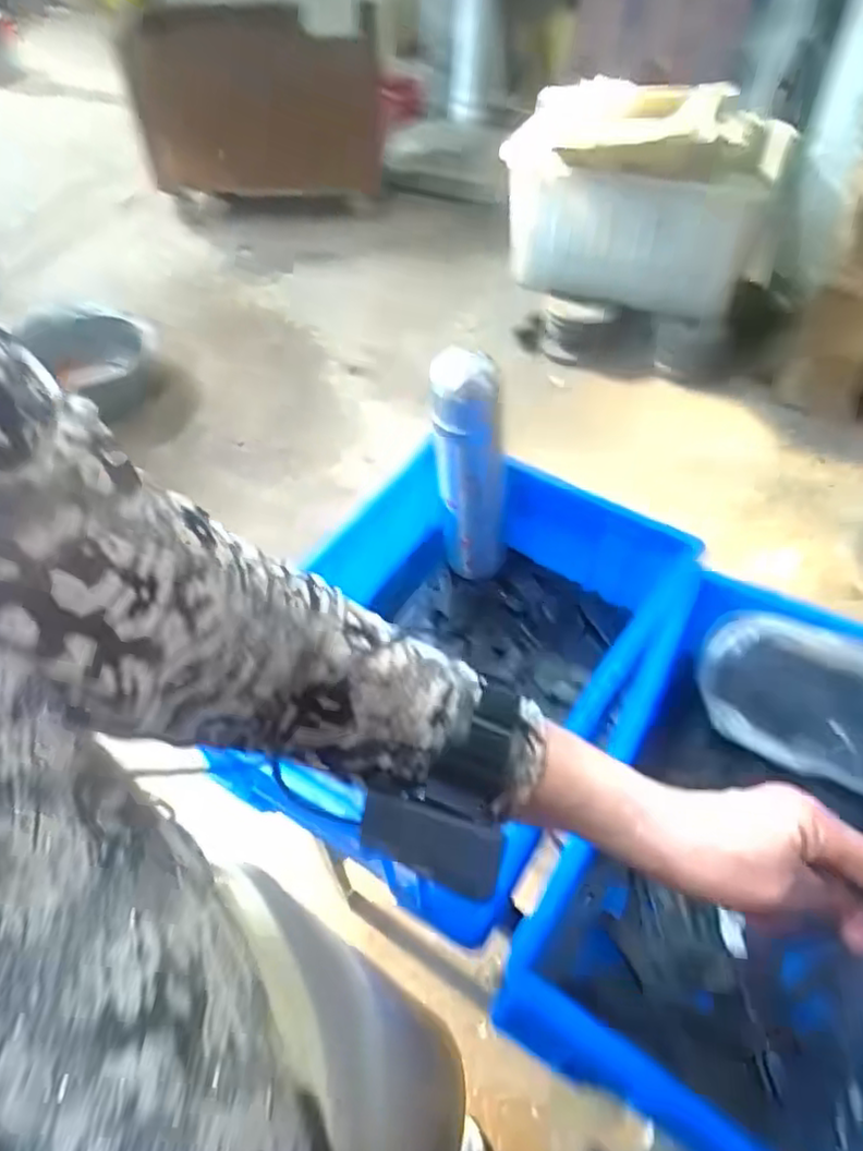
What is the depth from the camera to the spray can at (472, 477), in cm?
69.0
